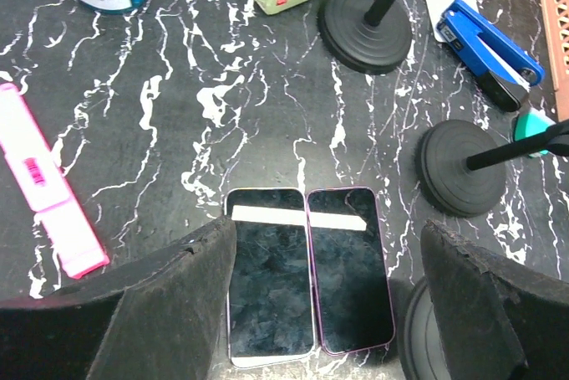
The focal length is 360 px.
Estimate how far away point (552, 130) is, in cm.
28.9
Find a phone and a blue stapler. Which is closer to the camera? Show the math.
Phone: pixel (355, 312), depth ≈ 32.5 cm
Blue stapler: pixel (505, 69), depth ≈ 43.8 cm
Depths: 32.5 < 43.8
Answer: phone
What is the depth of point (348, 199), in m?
0.346
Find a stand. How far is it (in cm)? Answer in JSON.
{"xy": [362, 20], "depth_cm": 39.3}
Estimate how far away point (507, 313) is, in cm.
7.5
